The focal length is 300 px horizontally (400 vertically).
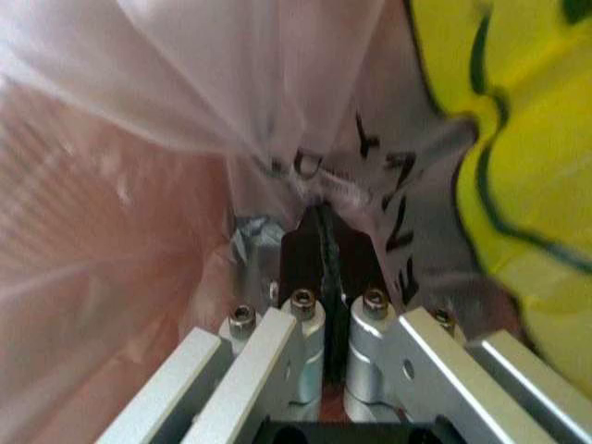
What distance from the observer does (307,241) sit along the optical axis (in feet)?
0.390

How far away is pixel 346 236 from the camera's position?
12.1 cm

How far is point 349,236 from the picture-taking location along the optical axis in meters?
0.121

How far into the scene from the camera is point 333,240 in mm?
119
